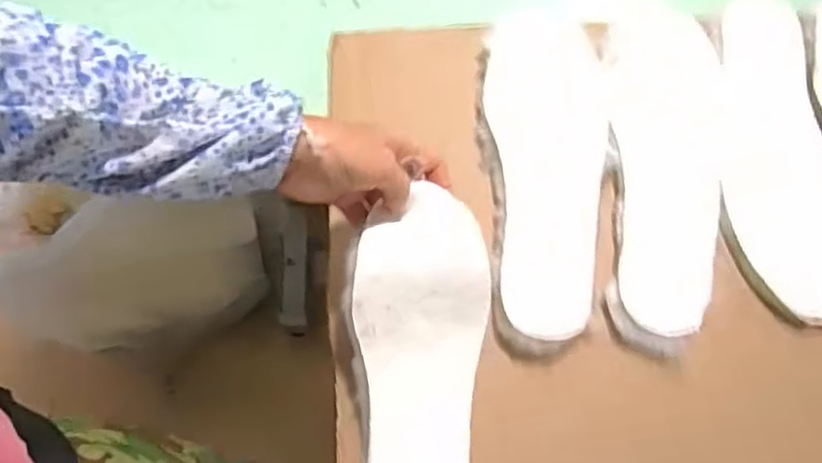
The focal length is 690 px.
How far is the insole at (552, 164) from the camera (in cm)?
54.4
